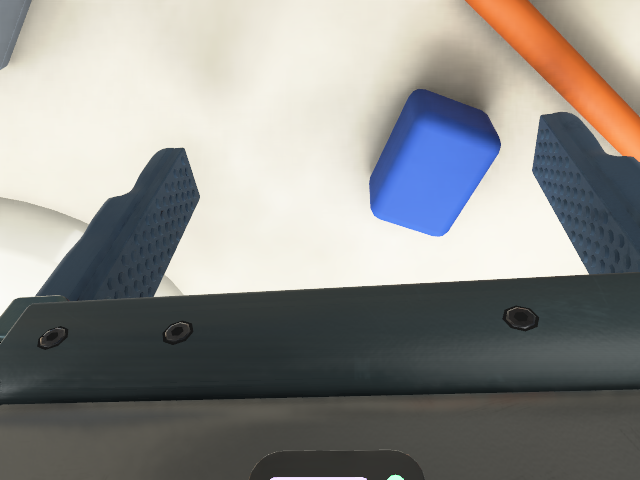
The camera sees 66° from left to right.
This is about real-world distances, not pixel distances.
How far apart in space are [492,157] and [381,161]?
4.1 cm

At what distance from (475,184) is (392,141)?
33 millimetres

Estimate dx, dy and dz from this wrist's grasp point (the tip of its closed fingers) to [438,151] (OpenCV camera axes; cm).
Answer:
(2.7, -0.3, 0.3)

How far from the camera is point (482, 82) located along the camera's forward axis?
17.7 cm

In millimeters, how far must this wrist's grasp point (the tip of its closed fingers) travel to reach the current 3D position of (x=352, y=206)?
53

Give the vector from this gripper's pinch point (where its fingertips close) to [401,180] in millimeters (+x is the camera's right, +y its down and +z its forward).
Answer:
(16, 6, 10)

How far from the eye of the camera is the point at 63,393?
0.227 feet

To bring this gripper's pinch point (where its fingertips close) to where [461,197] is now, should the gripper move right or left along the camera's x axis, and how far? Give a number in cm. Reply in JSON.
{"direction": "right", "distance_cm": 3.8}

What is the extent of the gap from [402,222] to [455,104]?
0.149 ft

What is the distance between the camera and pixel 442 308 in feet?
0.24

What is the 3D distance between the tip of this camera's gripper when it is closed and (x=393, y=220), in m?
0.03

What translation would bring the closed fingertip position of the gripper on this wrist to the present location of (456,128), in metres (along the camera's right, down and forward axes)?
(0.032, -0.010, -0.001)

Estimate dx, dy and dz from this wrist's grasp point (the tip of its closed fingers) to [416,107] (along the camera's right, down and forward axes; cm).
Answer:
(2.0, -1.8, 0.4)

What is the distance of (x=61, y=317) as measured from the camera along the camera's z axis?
82 millimetres

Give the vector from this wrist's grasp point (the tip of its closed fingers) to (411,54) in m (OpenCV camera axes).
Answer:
(0.020, -0.038, 0.011)

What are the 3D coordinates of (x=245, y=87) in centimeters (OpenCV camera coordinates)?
(-2.8, -5.6, 18.3)

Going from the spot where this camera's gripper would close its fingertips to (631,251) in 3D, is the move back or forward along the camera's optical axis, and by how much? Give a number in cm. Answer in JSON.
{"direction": "back", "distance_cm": 6.3}

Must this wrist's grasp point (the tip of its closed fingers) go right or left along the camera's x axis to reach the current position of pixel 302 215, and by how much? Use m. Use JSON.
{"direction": "left", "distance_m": 0.020}

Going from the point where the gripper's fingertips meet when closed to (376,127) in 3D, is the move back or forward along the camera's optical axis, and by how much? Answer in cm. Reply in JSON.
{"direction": "forward", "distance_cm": 2.9}

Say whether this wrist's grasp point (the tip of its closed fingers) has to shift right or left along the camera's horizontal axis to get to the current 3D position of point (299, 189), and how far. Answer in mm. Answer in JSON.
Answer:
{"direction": "left", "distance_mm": 21}
